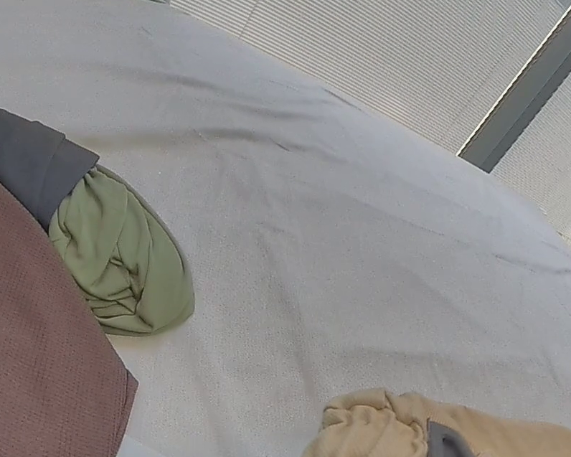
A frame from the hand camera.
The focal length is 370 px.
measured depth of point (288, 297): 0.36m.
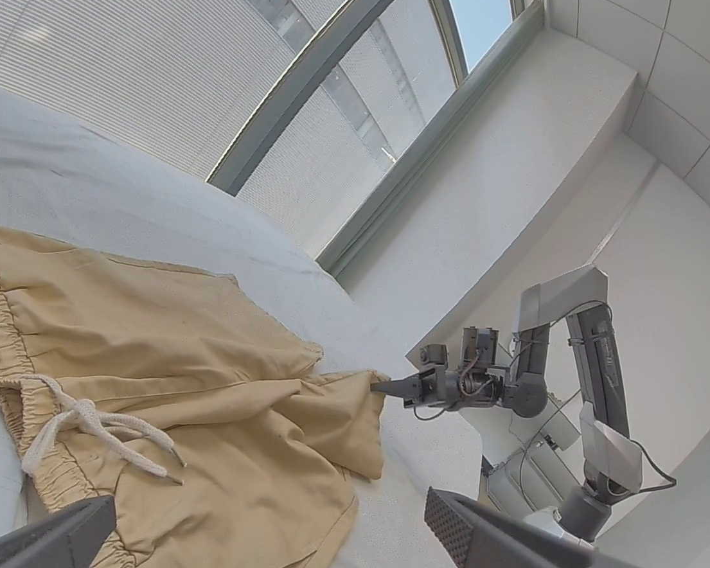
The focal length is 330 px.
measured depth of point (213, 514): 0.18m.
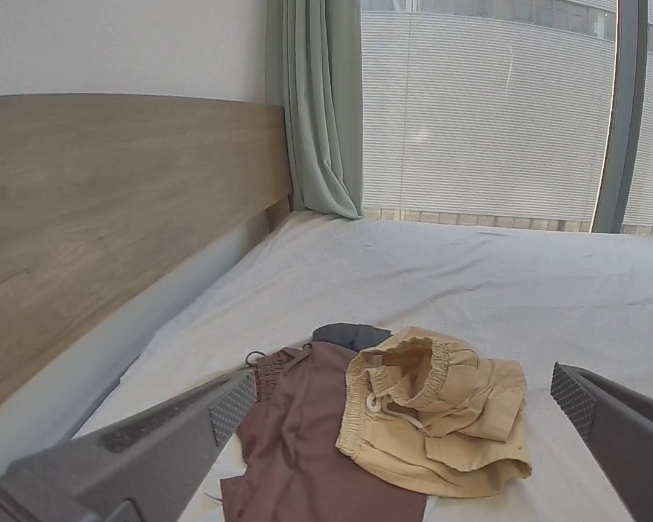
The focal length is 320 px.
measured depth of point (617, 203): 1.12m.
